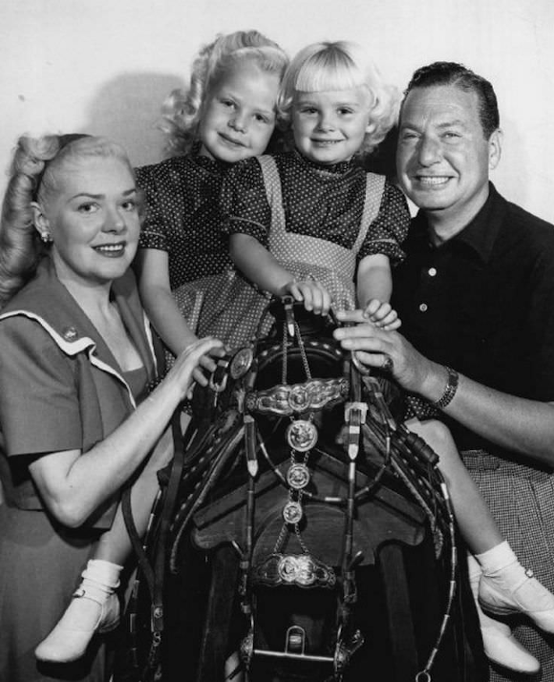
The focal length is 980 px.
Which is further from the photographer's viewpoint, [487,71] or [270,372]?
[487,71]

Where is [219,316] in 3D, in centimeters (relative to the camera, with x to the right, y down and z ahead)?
(-14, -6, 230)

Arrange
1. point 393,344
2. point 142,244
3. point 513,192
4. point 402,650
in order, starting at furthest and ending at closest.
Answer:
point 513,192 → point 142,244 → point 393,344 → point 402,650

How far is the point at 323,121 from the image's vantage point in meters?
2.33

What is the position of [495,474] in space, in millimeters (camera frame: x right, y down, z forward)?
(522, 319, 2344)

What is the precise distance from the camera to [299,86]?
7.72ft

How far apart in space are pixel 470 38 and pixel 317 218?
0.84 m

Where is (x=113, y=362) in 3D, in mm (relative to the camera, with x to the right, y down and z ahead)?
(-351, 46, 2098)

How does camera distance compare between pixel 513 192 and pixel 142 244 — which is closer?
pixel 142 244

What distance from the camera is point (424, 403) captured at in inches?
88.8

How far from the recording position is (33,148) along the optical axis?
213 cm

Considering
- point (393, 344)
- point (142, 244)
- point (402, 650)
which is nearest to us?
point (402, 650)

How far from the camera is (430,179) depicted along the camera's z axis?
2385mm

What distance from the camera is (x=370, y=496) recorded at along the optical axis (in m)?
1.71

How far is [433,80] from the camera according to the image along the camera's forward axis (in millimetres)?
2408

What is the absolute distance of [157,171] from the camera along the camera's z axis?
2.45 metres

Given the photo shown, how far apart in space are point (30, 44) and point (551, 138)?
1.50m

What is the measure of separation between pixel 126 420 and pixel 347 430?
0.45 meters

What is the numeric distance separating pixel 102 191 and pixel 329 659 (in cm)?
106

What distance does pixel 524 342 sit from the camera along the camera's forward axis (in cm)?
230

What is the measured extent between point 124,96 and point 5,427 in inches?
48.3

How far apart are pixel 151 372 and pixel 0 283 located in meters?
0.39
